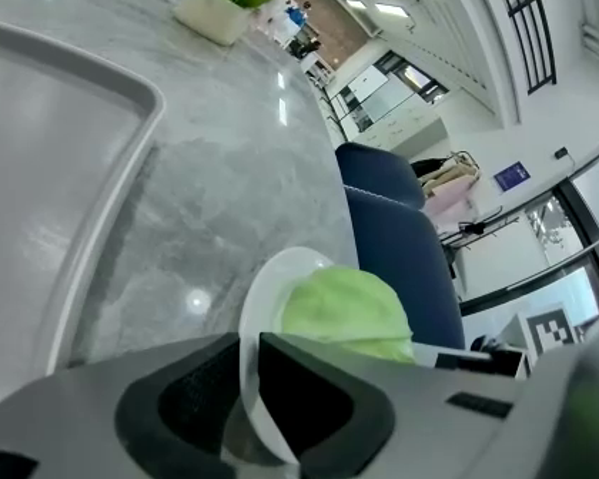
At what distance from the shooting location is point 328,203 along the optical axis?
292 mm

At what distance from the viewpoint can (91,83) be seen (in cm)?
8.4

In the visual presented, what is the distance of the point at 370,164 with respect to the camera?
2.321 feet

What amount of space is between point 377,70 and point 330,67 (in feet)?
4.128

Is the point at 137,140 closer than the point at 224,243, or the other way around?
the point at 137,140

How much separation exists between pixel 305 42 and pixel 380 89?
2172 millimetres

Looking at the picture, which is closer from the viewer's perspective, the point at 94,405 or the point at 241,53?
the point at 94,405

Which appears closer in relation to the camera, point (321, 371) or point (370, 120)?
point (321, 371)

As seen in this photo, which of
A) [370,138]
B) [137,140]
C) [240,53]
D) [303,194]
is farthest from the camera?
[370,138]

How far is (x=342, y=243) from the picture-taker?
0.909ft

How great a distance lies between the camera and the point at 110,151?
3.51 inches

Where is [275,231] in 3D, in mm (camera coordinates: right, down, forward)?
(-20, -7, 189)

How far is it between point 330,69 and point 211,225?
653.5 centimetres

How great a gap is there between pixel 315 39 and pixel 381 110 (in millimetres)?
2576

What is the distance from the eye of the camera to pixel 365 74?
14.750 ft

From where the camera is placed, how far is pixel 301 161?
28.6cm

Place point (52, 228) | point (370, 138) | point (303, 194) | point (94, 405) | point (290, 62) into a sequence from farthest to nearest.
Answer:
point (370, 138) > point (290, 62) > point (303, 194) > point (52, 228) > point (94, 405)

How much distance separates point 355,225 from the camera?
1.239ft

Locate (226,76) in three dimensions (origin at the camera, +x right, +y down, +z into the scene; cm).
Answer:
(-9.3, -23.2, 24.5)

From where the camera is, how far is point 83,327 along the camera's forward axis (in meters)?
0.062

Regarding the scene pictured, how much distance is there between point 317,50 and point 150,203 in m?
6.422

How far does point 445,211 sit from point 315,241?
3024mm

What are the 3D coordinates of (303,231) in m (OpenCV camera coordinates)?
(0.004, -0.008, 0.221)
